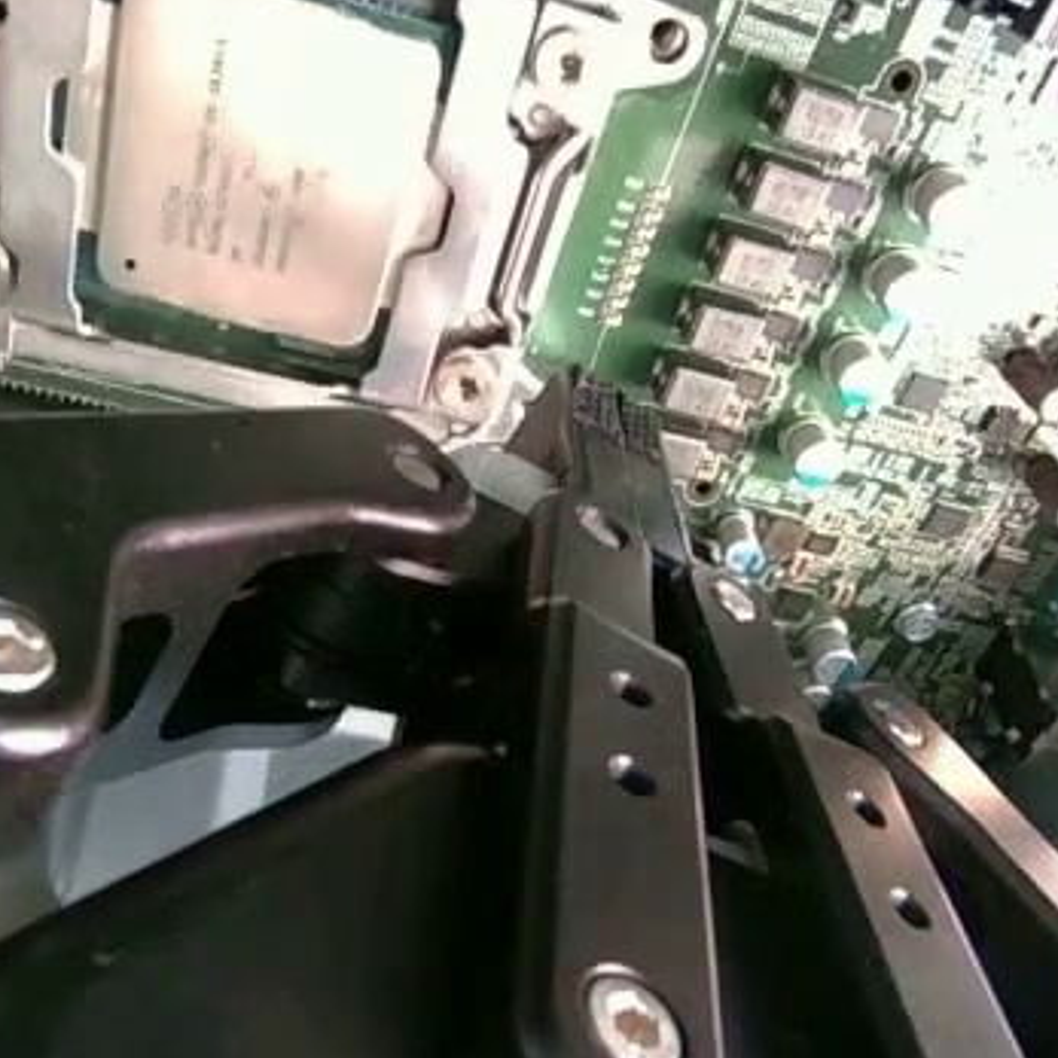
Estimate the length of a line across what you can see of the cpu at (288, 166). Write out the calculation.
Actual span ≈ 4.1 cm
Opposite edges: (112, 119), (427, 203)
Apparent span = √((427 − 112)² + (203 − 119)²) = 326 px
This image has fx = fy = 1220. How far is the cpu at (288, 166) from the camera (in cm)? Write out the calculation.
Depth = focal length × actual span ÷ apparent span = 1220 × 4.1 ÷ 326 = 15.3 cm
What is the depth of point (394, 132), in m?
0.16
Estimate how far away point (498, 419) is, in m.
0.19
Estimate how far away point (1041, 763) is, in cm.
21.7
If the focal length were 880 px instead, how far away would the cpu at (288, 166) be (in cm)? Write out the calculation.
Depth = focal length × actual span ÷ apparent span = 880 × 4.1 ÷ 326 = 11.1 cm
